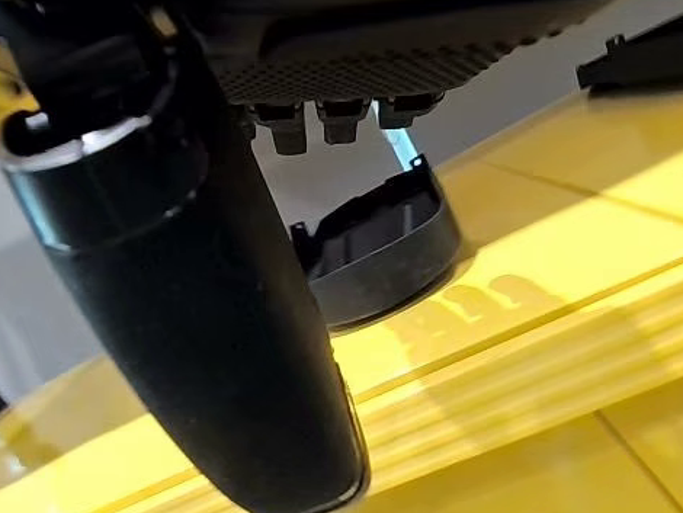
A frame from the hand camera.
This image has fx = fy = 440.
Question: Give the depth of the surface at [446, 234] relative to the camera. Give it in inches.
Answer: ~9.5 inches.

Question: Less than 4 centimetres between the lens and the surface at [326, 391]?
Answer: No.

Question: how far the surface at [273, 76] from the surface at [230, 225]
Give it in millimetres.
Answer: ~27 millimetres.

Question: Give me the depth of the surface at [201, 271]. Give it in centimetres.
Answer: ~5.9 centimetres.

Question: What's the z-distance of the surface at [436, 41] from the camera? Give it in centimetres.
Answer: ~6.2 centimetres.

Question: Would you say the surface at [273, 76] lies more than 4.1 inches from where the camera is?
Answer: No.

